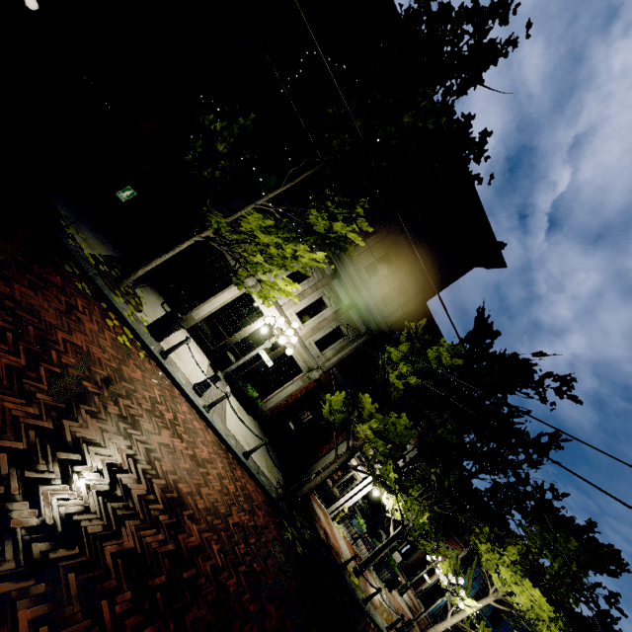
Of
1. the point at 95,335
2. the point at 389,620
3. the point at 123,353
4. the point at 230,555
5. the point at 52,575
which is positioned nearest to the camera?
the point at 52,575

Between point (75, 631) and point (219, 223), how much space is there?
7.07 m

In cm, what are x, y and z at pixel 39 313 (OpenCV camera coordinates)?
(-465, -4, 532)

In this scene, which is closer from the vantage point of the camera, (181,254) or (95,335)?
(95,335)

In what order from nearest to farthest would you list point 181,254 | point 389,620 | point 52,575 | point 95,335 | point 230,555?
point 52,575
point 230,555
point 95,335
point 181,254
point 389,620

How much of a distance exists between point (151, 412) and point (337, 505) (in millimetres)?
13217

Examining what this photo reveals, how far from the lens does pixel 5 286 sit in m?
4.95

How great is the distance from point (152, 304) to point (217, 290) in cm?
287

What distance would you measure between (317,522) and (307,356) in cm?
685

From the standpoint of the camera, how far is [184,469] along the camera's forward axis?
6.43m

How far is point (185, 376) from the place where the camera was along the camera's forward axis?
9.40 metres

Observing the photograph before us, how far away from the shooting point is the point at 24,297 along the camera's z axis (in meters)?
5.20

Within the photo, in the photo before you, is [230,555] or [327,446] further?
[327,446]

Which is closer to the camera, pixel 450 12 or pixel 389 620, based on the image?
pixel 450 12

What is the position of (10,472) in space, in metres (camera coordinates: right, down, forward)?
(-3.18, 1.63, 3.29)

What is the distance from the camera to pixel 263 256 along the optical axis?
29.2 feet

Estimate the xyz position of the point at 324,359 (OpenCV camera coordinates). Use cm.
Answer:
(39, 203, 1458)

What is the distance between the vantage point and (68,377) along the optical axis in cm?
498

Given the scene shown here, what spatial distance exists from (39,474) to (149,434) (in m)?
2.56

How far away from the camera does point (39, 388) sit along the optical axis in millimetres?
4312

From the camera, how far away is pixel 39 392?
4270 mm

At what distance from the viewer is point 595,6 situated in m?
79.2

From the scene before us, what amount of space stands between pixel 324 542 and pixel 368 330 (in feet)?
28.8
